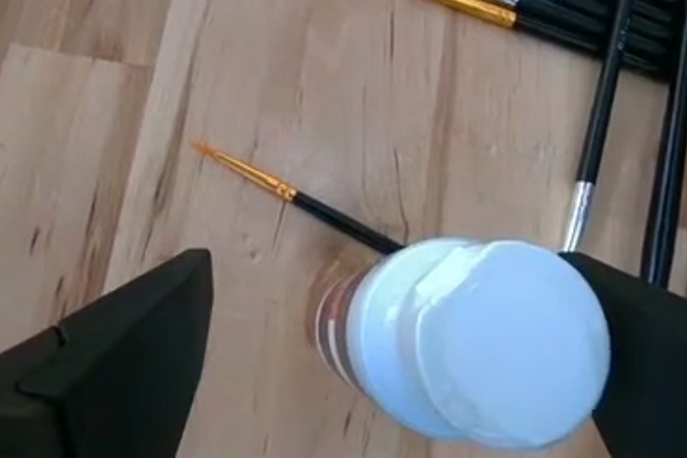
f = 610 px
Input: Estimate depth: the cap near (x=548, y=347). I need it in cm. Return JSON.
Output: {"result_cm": 7.8}
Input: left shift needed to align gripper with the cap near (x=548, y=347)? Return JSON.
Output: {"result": false}
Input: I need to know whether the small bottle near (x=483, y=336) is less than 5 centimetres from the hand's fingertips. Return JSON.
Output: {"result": true}
